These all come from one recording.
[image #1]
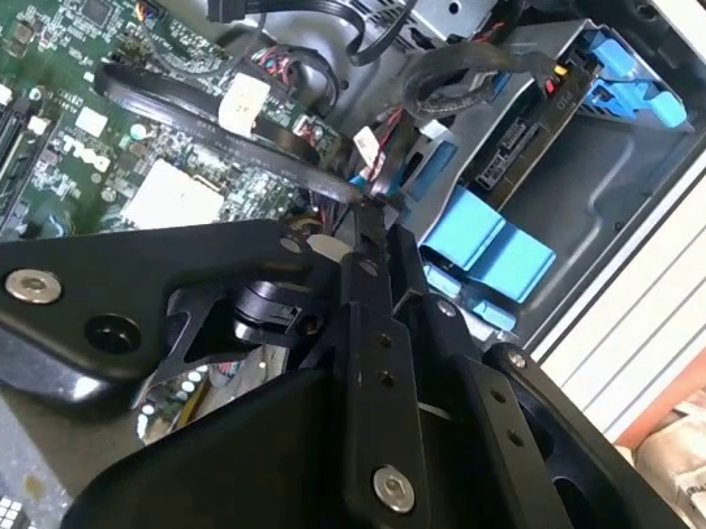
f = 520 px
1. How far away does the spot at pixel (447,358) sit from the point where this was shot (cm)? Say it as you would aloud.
Ten centimetres
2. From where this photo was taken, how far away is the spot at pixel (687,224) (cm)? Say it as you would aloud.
Forty centimetres
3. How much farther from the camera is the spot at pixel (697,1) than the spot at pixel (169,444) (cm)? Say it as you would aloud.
Ten centimetres
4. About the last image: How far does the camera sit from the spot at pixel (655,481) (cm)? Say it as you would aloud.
Fifty-eight centimetres
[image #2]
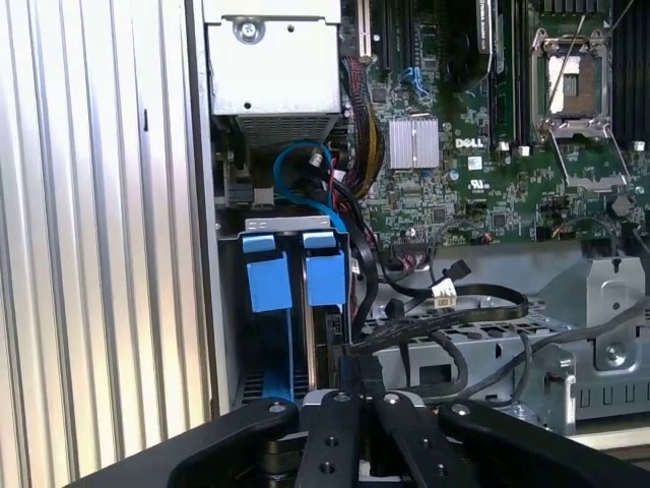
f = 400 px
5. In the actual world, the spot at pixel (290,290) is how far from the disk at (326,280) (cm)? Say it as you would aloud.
Two centimetres
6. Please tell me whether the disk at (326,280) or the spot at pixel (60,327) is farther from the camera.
The spot at pixel (60,327)
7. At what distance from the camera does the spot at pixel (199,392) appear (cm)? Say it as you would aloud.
Thirty-six centimetres
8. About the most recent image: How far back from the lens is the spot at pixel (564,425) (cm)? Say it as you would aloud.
Twenty-three centimetres
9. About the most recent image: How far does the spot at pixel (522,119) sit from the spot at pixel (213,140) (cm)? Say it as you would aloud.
Twenty-eight centimetres
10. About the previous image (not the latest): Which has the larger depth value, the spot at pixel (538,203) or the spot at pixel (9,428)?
The spot at pixel (538,203)
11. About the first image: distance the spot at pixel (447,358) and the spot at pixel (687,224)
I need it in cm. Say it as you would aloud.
Thirty-nine centimetres
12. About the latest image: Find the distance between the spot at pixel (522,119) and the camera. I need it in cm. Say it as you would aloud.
Thirty-six centimetres
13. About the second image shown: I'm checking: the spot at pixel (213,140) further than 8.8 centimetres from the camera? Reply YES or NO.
YES
